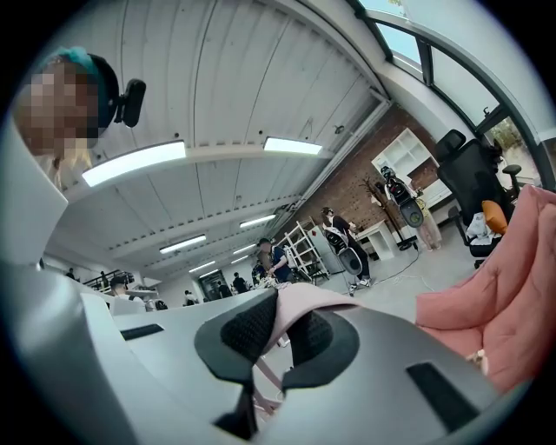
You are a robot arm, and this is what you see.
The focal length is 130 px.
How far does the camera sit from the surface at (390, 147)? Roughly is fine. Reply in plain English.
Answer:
The surface at (390, 147) lies at roughly 214cm from the camera.
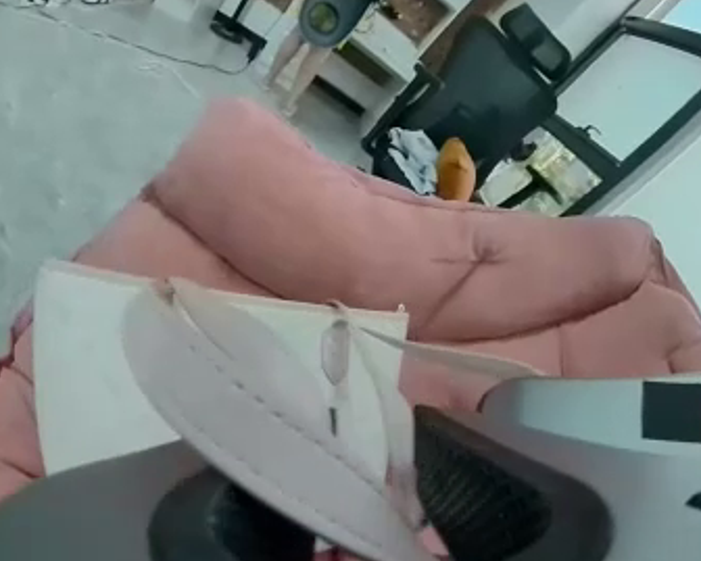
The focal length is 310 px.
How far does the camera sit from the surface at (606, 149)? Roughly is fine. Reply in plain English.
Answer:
The surface at (606, 149) lies at roughly 129cm from the camera.
